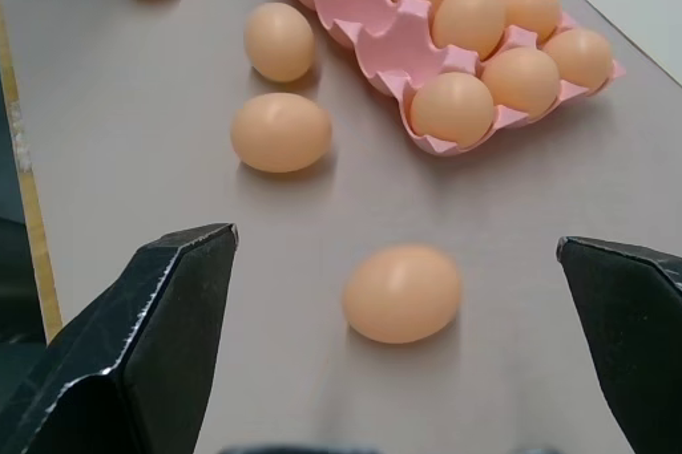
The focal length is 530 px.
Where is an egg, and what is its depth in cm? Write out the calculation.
Position in the image: (402, 295)
Edges: (343, 294), (460, 294)
Apparent size = 460 - 343 = 117 px
Real size ~ 4.4 cm
Distance from the camera = focal length * real size / apparent size = 530 * 4.4 / 117 = 19.9 cm
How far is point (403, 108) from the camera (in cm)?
26.5
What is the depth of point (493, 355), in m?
0.199
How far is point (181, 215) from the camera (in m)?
0.234
